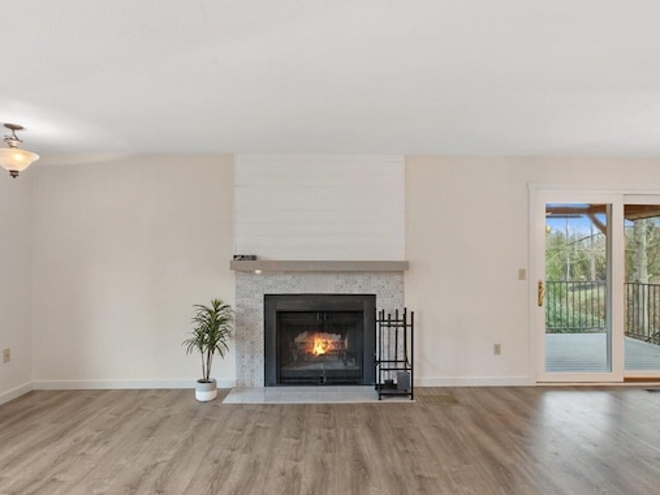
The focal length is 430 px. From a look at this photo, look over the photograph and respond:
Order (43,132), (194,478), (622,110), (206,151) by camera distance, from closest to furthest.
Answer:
(194,478)
(622,110)
(43,132)
(206,151)

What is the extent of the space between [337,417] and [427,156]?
9.20ft

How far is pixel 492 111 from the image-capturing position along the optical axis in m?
3.24

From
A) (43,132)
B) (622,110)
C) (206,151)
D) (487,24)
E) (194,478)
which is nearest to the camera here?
(487,24)

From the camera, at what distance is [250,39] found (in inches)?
87.1

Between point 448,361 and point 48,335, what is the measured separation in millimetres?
4182

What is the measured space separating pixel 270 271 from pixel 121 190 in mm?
1769

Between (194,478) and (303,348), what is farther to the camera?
(303,348)

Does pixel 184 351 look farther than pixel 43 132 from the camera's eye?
Yes

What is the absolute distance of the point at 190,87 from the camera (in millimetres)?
2830

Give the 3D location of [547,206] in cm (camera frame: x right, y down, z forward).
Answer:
(238, -44, 469)

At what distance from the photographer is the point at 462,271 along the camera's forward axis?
181 inches

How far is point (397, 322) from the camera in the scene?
4.47 metres

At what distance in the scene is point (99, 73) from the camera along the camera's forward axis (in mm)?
2613

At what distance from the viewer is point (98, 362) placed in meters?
4.50

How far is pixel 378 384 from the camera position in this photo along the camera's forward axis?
4.26 metres

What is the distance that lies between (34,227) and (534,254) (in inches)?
207

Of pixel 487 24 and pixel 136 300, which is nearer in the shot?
pixel 487 24

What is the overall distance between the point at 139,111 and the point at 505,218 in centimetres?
364

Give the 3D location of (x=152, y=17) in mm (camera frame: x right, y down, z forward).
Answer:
(-805, -1043, 2015)

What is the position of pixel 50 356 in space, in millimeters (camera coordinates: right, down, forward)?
(-2897, 1130, 4483)

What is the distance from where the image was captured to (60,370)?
4.49 m

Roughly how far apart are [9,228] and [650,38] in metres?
5.17
